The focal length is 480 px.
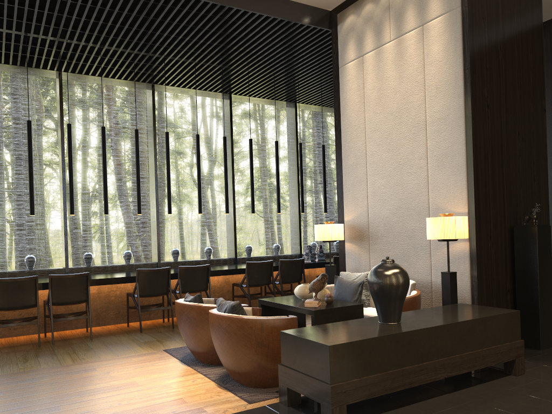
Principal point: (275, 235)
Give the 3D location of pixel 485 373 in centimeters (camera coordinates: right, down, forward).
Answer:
(173, 114, 393)

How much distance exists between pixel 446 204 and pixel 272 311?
2.13 m

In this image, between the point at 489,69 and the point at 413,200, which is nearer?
the point at 489,69

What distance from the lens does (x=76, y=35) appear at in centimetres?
631

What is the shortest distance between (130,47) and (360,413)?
19.3 ft

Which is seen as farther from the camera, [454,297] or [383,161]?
[383,161]

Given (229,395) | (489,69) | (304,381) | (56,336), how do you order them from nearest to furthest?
(304,381) → (229,395) → (489,69) → (56,336)

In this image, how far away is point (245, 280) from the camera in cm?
791

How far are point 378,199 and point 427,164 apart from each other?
823 millimetres

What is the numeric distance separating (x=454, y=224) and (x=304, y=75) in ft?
16.0

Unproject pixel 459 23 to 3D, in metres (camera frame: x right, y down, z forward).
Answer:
(1.80, -2.08, 4.69)

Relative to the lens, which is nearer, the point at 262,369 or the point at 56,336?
the point at 262,369

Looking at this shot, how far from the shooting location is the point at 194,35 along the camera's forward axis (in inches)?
258

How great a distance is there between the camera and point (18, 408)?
3500mm

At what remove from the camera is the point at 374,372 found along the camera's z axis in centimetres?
308

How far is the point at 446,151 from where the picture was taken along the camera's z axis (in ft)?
16.0

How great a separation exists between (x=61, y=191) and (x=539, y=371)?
22.9 ft

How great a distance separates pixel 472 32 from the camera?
4606mm

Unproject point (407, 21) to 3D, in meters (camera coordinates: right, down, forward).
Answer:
(1.45, -2.36, 5.26)

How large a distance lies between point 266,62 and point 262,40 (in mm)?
762

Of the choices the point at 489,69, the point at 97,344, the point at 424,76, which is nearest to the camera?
the point at 489,69

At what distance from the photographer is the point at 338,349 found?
2.94m

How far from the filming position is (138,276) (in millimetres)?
6250
